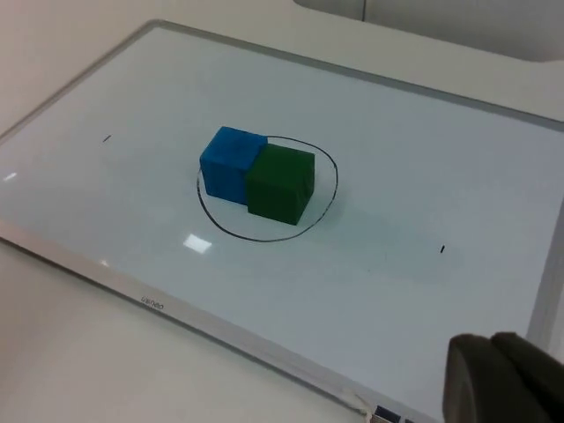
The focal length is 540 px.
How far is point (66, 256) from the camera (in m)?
0.49
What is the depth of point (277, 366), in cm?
40.4
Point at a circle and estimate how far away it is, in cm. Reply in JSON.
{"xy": [248, 226], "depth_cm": 49.7}
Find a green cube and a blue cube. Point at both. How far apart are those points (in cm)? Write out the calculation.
Green cube: pixel (280, 176), depth ≈ 46.7 cm
Blue cube: pixel (227, 158), depth ≈ 48.3 cm
Offset across the image ≈ 5.1 cm
Depth offset = 48.3 - 46.7 = 1.6 cm
Straight-line distance = √(offset across the image² + depth offset²) = √(5.1² + 1.6²) = 5.3 cm
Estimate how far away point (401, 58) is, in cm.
67.8
